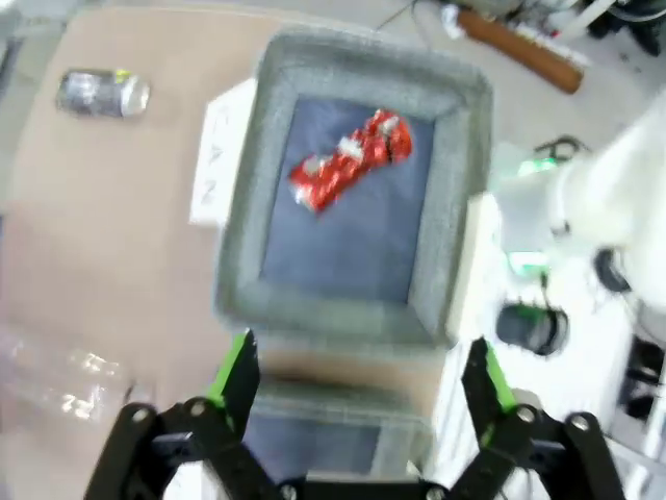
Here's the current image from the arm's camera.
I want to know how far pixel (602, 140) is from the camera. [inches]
It's 55.1 inches away.
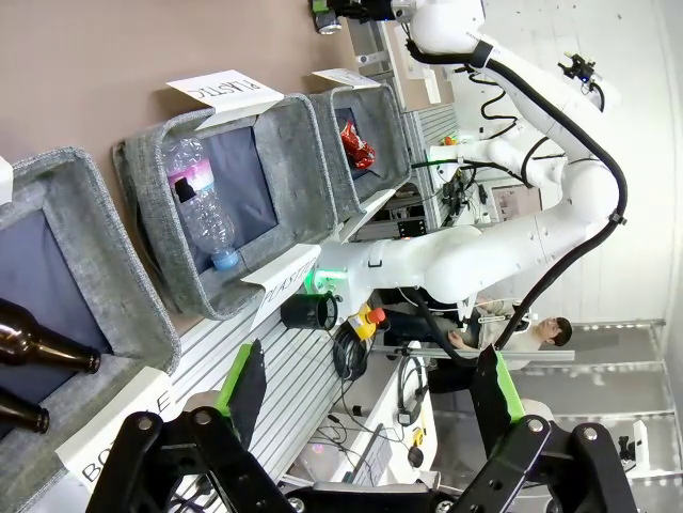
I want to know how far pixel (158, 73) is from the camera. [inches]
It's 16.6 inches away.
